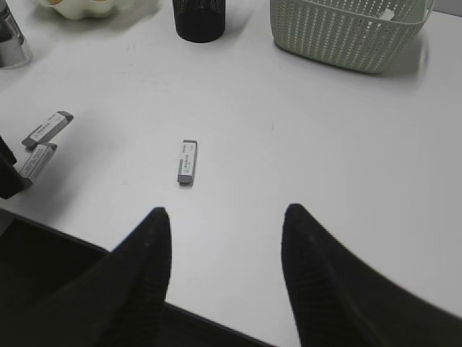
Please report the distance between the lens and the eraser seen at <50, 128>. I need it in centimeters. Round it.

That's 40cm.

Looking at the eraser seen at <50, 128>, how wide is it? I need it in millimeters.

20mm or so.

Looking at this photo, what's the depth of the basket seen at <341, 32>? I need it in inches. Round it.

It's roughly 17in from the lens.

